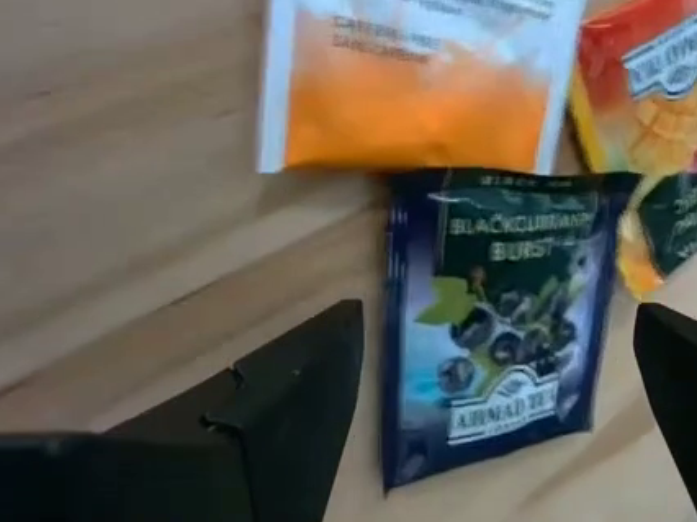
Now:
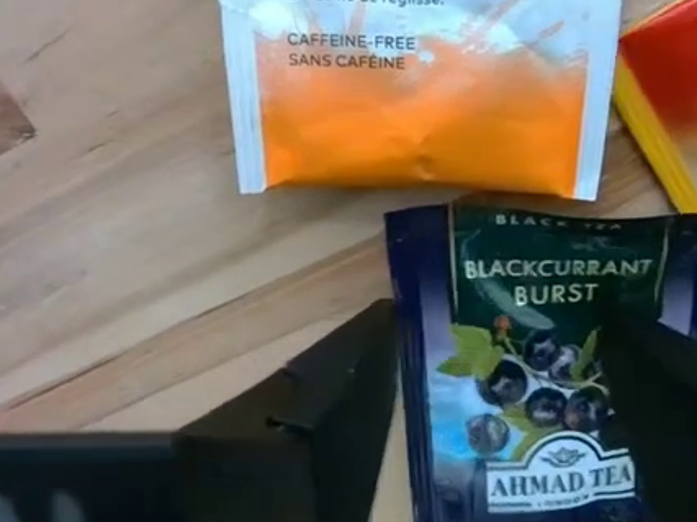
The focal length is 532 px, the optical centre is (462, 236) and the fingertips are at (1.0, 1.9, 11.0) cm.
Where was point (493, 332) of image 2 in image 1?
[470, 282]
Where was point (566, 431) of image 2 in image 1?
[515, 365]
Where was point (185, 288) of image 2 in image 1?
[169, 265]
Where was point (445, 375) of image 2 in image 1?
[423, 325]
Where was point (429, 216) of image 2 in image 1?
[429, 179]
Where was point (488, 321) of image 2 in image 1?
[466, 272]
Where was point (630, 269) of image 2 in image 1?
[577, 222]
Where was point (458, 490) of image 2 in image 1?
[423, 430]
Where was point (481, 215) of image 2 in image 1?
[472, 176]
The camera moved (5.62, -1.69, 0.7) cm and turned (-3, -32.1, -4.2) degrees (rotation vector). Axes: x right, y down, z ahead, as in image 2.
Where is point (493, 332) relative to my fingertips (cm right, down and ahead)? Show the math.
Same point in image 1: (470, 282)
Lens distortion: small
With the camera's turn undone = (470, 282) rotated by (3, 32.1, 4.2) degrees = (803, 272)
Parallax in x = 803 − 493 = 310 px
Pixels from centre = 803 − 462 = 341 px
Depth = (focal length × move right − pixels from centre × move ahead) / parallax = (532 × 5.62 − 341 × 0.7) / 310 = (2989.84 − 238.7) / 310 = 2751.14 / 310 = 8.9 cm
Right of the camera = (x − centre x) × depth / focal length = (493 − 462) × 8.9 / 532 = 0.5 cm
Down from the camera = (y − centre y) × depth / focal length = (332 − 236) × 8.9 / 532 = 1.6 cm
From the fingertips = (right, down, depth) − fingertips = (0.5, 1.6, 8.9) − (1.0, 1.9, 11.0) = (-0.5, -0.3, -2.1) cm
Between the fingers? yes
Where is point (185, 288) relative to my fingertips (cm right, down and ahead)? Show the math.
Same point in image 1: (169, 265)
Lens distortion: small
With the camera's turn undone = (169, 265) rotated by (3, 32.1, 4.2) degrees = (492, 226)
Parallax in x = 492 − 185 = 307 px
Pixels from centre = 492 − 462 = 30 px
Depth = (focal length × move right − pixels from centre × move ahead) / parallax = (532 × 5.62 − 30 × 0.7) / 307 = (2989.84 − 21) / 307 = 2968.84 / 307 = 9.7 cm
Right of the camera = (x − centre x) × depth / focal length = (185 − 462) × 9.7 / 532 = -5.1 cm
Down from the camera = (y − centre y) × depth / focal length = (288 − 236) × 9.7 / 532 = 0.9 cm
From the fingertips = (right, down, depth) − fingertips = (-5.1, 0.9, 9.7) − (1.0, 1.9, 11.0) = (-6.1, -1.0, -1.3) cm
Between the fingers? no
